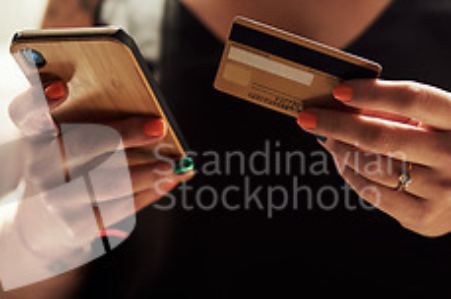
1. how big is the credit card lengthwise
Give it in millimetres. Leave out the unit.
89
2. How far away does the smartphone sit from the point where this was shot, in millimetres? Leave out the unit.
670
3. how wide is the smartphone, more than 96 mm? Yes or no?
No.
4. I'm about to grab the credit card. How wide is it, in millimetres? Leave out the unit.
45
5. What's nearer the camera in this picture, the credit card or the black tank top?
credit card
